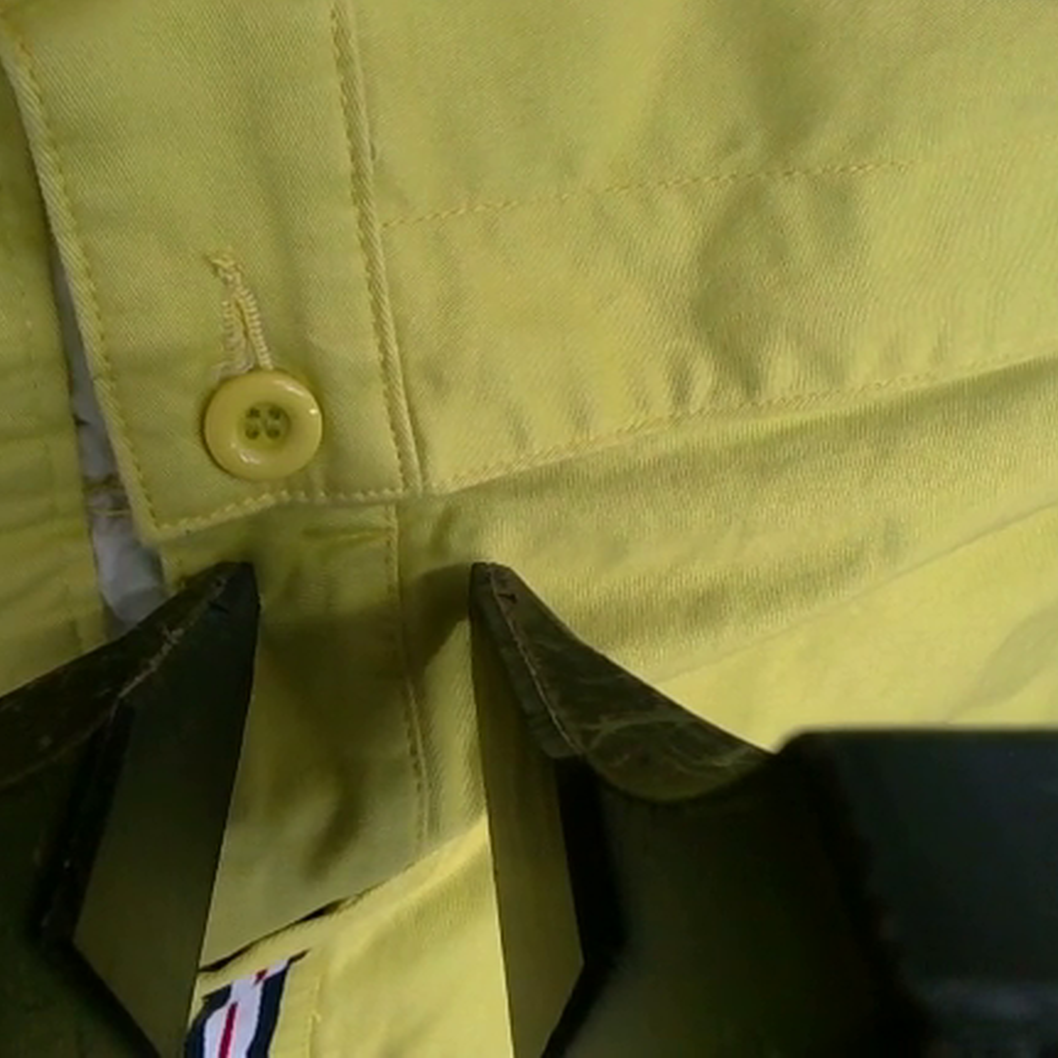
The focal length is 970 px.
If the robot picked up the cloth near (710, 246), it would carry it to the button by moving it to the left in the frame.
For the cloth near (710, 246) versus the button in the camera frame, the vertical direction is up.
